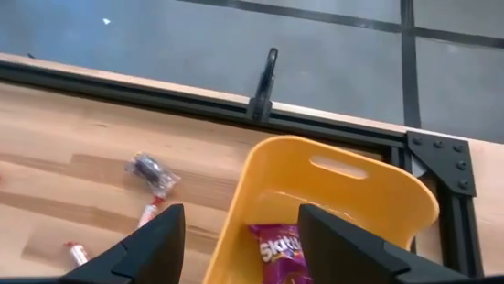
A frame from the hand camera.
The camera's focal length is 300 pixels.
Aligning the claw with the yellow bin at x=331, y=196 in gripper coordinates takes 96 mm right and 70 mm down.
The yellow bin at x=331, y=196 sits 198 mm from the gripper's fingertips.
